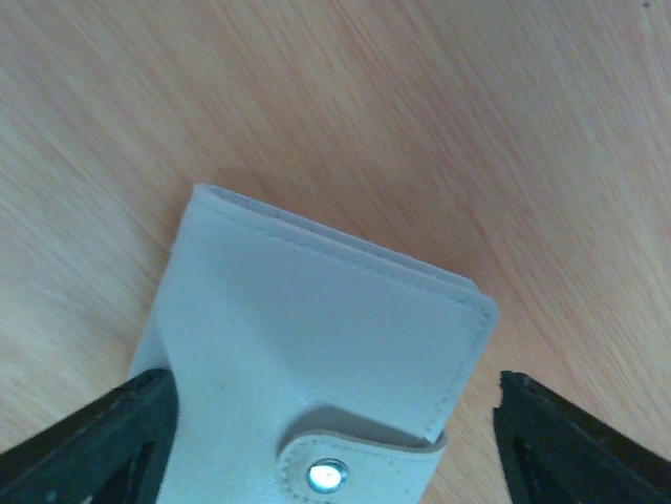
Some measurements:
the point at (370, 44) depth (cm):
9.5
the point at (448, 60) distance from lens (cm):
9.9
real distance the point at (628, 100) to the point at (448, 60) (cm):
5.4
